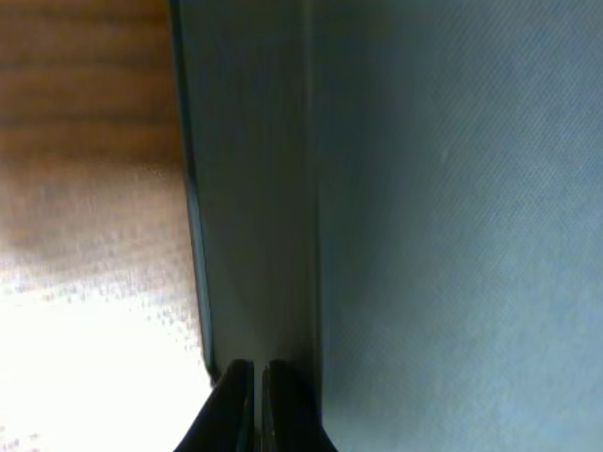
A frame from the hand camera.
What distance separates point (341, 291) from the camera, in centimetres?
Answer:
8.1
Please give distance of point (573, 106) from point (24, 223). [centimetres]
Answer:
13.4
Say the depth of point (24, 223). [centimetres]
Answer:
11.7
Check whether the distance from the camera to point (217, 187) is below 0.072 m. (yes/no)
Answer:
No
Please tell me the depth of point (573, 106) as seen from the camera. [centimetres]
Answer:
9.1
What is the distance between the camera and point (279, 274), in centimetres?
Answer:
9.3
